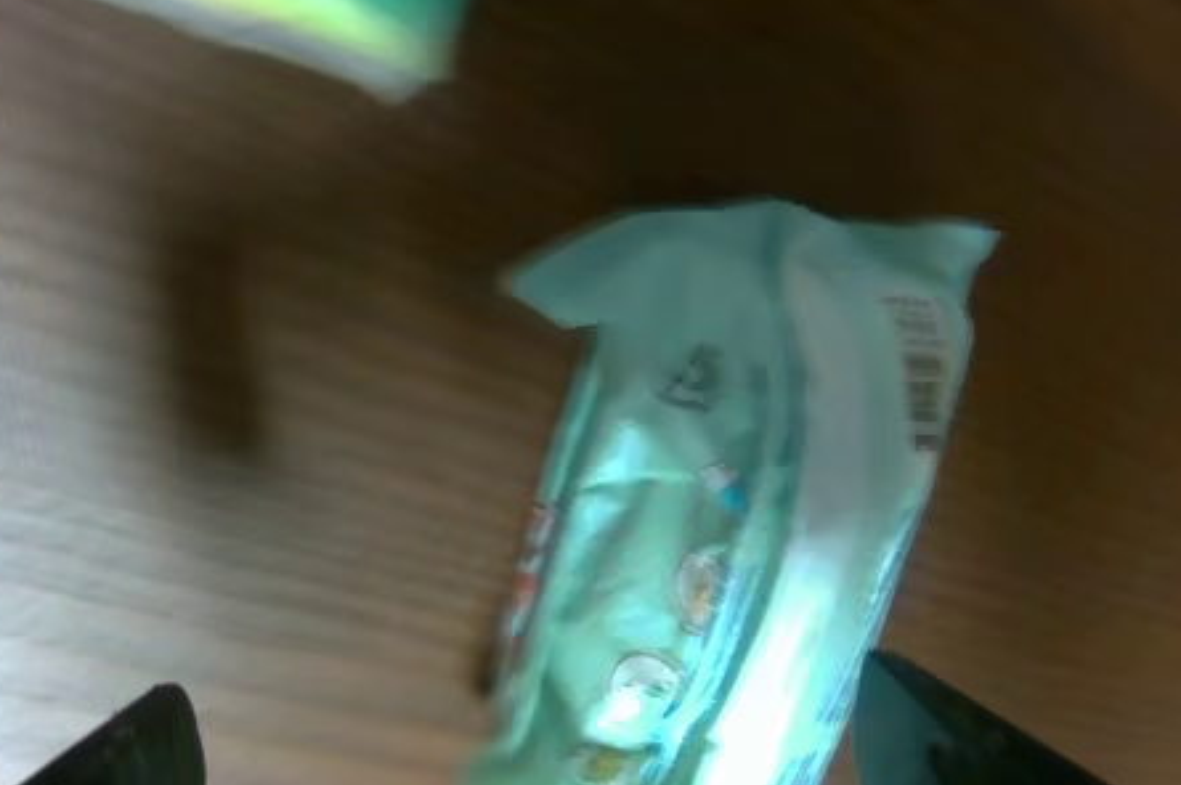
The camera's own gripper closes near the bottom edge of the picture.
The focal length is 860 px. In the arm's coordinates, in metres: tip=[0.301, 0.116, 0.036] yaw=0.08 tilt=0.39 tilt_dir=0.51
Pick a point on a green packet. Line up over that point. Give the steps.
Green packet: at (739, 473)
Spot straight below the gripper: (400, 572)
Error right in the image ≈ 0.036 m
Error up in the image ≈ 0.024 m
Image right, in the arm's axes = (cos(yaw), sin(yaw)) = (cos(0.08), sin(0.08)) = (0.997, 0.080)
Image up, in the arm's axes = (-sin(yaw), cos(yaw)) = (-0.080, 0.997)
Move = error right * image right + error up * image up = 0.036 * (0.997, 0.080) + 0.024 * (-0.080, 0.997) = (0.034, 0.027) m
New position = tip + move = (0.301, 0.116) + (0.034, 0.027) = (0.335, 0.143) m
Distance to move = sqrt(0.034^2 + 0.027^2) = 0.043 m
Lined up before moving (within 0.02 m)? 0.043 >= 0.02, so no
